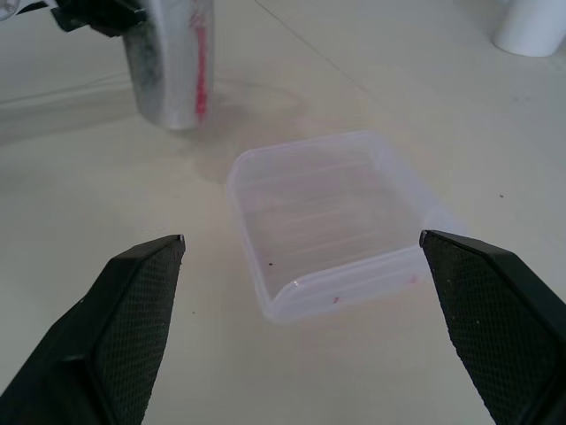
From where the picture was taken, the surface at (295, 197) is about 0.27 metres away.
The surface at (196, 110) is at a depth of 0.25 metres.
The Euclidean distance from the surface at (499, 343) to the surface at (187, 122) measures 0.23 metres.
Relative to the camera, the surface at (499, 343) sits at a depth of 0.07 metres.
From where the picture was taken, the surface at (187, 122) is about 0.25 metres away.
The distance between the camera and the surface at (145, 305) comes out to 0.07 metres.
